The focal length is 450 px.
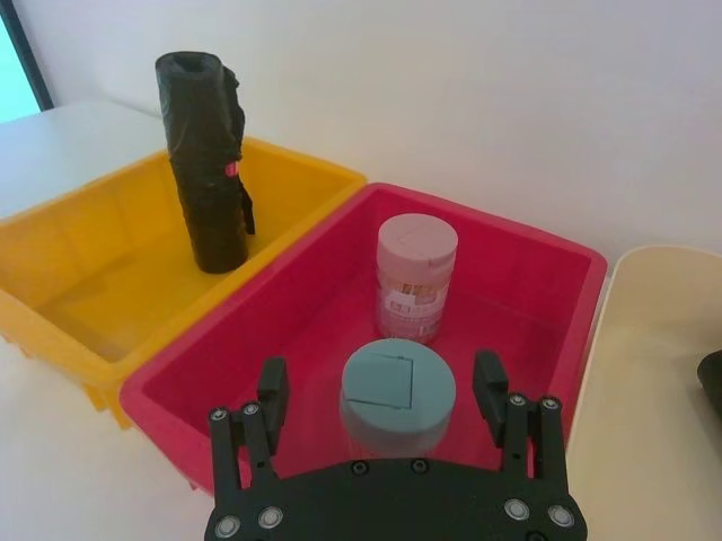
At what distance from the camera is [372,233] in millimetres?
365

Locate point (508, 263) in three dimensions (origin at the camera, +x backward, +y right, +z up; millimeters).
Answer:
(-324, 110, 6)

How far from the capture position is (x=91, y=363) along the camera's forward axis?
214 millimetres

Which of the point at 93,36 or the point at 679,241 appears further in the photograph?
the point at 93,36

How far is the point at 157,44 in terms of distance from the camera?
1.802 ft

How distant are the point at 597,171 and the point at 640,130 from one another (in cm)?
4.3

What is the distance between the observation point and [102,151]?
548 mm

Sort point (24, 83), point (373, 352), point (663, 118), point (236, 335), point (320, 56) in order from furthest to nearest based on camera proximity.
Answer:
1. point (24, 83)
2. point (320, 56)
3. point (663, 118)
4. point (236, 335)
5. point (373, 352)

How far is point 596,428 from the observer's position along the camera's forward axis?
0.889 feet

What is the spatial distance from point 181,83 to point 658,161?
1.114 ft

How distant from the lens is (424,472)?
10.7 centimetres

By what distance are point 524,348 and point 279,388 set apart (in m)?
0.21

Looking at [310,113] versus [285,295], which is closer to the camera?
[285,295]

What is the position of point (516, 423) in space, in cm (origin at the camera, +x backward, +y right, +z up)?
(-13.6, 4.9, -4.7)

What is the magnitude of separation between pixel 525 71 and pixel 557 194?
10.8 cm

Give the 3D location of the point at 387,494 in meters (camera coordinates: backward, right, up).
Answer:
(-0.103, 0.007, -0.052)

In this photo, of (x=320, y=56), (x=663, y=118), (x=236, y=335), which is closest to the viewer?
(x=236, y=335)

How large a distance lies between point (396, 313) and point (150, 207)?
244mm

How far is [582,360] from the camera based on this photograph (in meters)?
0.22

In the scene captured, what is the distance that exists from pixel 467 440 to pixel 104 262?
12.35 inches

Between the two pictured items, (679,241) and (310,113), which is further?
(310,113)

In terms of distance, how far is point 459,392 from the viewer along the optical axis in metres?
0.29

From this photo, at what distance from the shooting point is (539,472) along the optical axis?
0.402 feet
